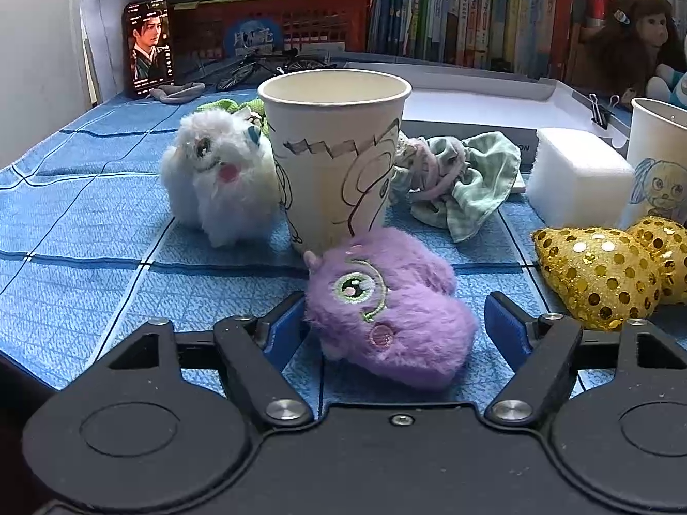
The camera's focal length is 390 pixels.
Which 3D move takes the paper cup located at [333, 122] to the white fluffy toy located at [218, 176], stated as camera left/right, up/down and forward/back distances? 6.7 centimetres left, 1.9 centimetres down, 2.9 centimetres forward
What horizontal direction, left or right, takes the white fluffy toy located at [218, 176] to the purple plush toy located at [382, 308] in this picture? right
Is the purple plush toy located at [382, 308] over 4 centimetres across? yes
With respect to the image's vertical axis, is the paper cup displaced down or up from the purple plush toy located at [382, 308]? up
